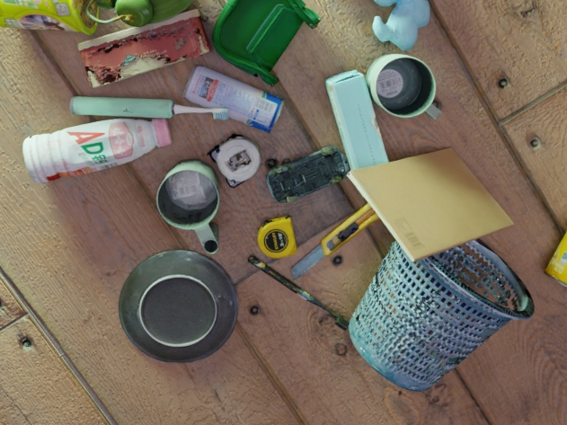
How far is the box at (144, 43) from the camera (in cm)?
111.5
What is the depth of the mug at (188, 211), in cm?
115.3
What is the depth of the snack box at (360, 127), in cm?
116.6
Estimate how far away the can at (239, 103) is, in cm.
115.4
